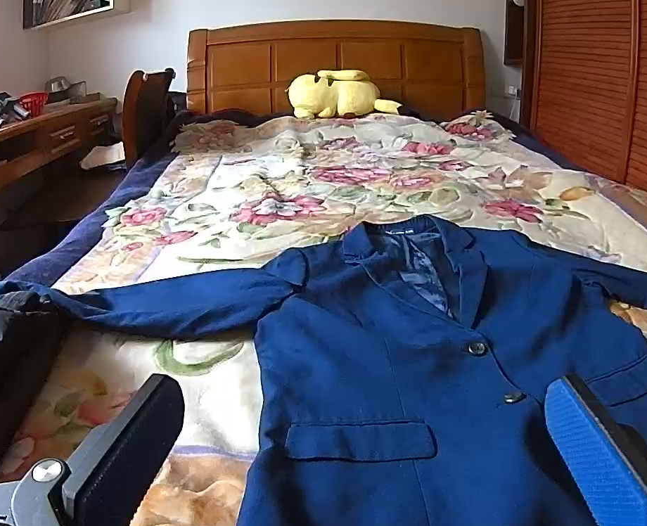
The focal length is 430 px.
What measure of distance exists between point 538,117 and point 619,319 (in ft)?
4.579

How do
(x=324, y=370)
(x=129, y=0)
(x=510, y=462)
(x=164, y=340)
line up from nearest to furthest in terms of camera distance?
(x=510, y=462)
(x=324, y=370)
(x=164, y=340)
(x=129, y=0)

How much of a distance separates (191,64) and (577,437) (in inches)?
82.54

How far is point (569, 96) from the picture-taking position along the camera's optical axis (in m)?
1.329

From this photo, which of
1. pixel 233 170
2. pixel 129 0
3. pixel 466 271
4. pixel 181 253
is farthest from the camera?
pixel 129 0

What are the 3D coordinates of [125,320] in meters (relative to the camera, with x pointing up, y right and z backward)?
(-0.070, -0.246, -0.496)

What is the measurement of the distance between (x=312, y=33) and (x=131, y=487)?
2.044 meters

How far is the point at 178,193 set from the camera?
3.540 feet

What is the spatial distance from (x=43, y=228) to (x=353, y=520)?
1400 mm

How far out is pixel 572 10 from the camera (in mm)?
1199

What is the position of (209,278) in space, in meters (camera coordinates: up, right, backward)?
(-0.022, -0.164, -0.608)

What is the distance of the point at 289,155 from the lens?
1.381m

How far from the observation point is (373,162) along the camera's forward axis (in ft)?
4.183

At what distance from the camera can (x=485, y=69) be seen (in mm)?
1872

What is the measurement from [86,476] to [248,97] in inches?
78.18

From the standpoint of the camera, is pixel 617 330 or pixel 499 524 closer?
pixel 499 524

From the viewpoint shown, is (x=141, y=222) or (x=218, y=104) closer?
(x=141, y=222)

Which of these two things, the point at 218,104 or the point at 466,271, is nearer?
the point at 466,271

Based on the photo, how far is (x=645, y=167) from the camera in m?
0.978

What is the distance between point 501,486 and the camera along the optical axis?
26.5cm

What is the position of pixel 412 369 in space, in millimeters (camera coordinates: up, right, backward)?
(-110, 90, -430)

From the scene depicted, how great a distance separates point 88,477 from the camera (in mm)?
69

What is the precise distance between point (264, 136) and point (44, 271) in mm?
1079
